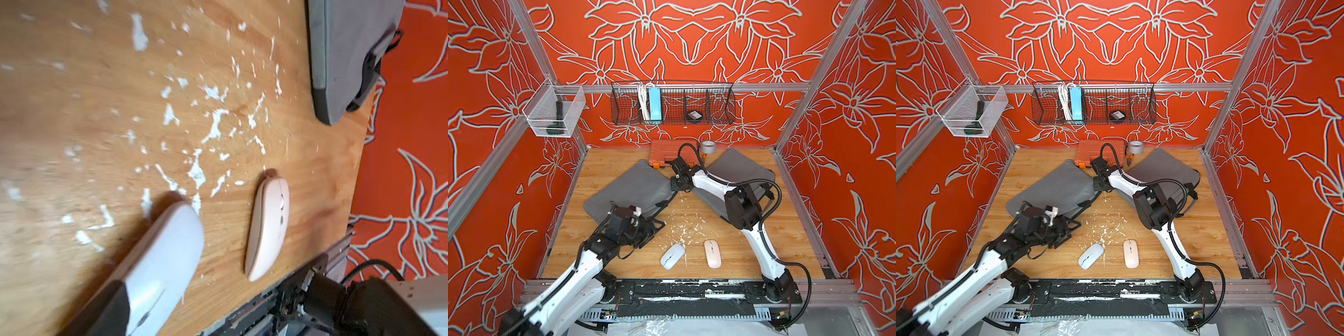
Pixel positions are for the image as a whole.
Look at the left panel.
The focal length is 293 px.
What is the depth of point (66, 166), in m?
0.153
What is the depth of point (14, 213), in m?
0.138
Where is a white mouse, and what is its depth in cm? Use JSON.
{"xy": [164, 264], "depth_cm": 19.3}
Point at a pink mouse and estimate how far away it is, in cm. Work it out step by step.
Location: (268, 228)
Endpoints: (260, 278), (277, 174)
Apparent size = sqrt((277 - 260)^2 + (278 - 174)^2) = 105 px
Actual size ≈ 11.1 cm
Distance from the camera = focal length * actual size / apparent size = 293 * 11.1 / 105 = 31.0 cm
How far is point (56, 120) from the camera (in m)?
0.145
